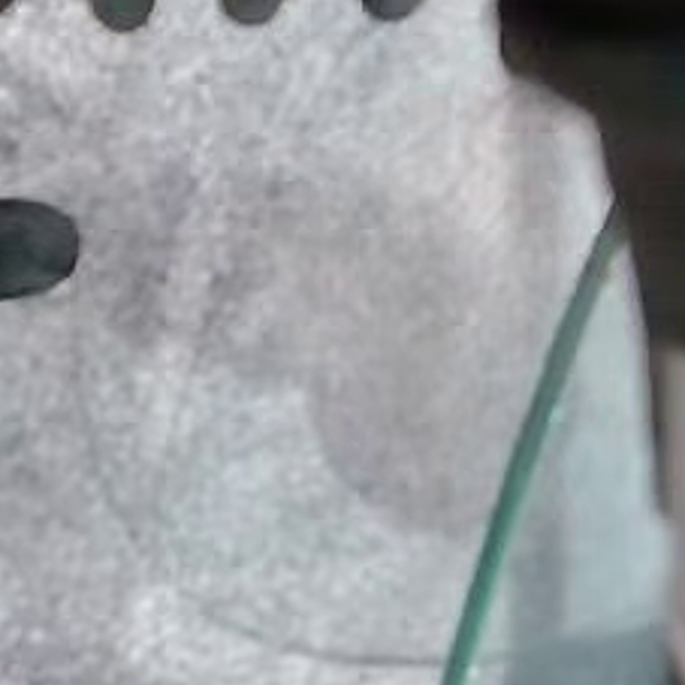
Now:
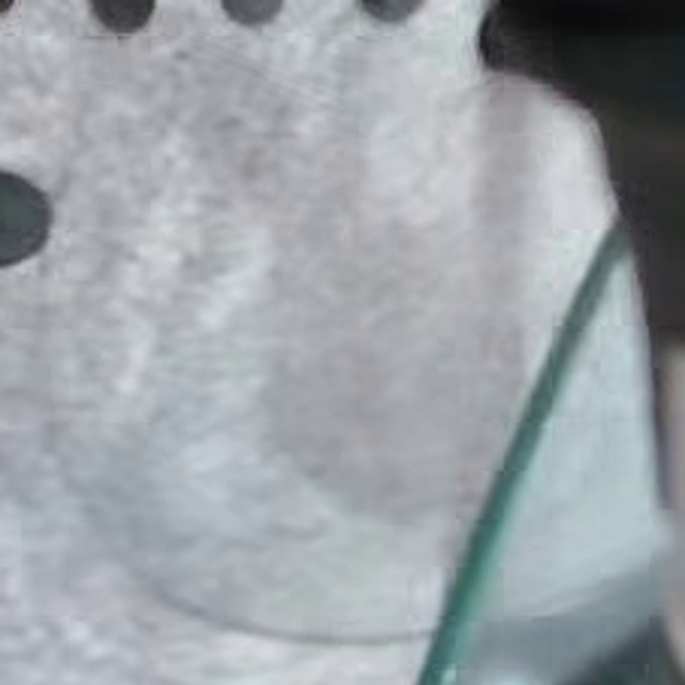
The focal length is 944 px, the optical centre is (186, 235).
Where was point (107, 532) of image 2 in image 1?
[154, 555]
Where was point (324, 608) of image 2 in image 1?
[381, 626]
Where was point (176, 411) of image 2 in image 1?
[217, 430]
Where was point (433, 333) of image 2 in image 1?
[475, 340]
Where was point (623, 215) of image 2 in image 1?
on the gripper
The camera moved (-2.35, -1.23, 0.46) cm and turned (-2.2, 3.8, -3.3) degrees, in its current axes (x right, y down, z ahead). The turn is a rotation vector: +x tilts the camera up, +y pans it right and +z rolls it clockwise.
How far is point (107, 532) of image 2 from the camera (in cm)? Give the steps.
Same point in image 1: (154, 555)
Lens distortion: small
With the camera's turn undone = (154, 555) rotated by (2.2, -3.8, 3.3) degrees = (75, 512)
Disparity in x = 75 - 107 = -32 px
Pixels from centre = 75 - 186 = -111 px
Depth = (focal length * move right - pixels from centre * move ahead) / disparity = (944 * (-2.35) - (-111) * 0.46) / (-32) = (-2218.4 - (-51.06)) / (-32) = -2167.34 / (-32) = 67.7 cm
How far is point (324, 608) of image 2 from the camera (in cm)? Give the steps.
Same point in image 1: (381, 626)
Lens distortion: small
With the camera's turn undone = (381, 626) rotated by (2.2, -3.8, 3.3) degrees = (293, 589)
Disparity in x = 293 - 324 = -31 px
Pixels from centre = 293 - 186 = 107 px
Depth = (focal length * move right - pixels from centre * move ahead) / disparity = (944 * (-2.35) - 107 * 0.46) / (-31) = (-2218.4 - 49.22) / (-31) = -2267.62 / (-31) = 73.1 cm
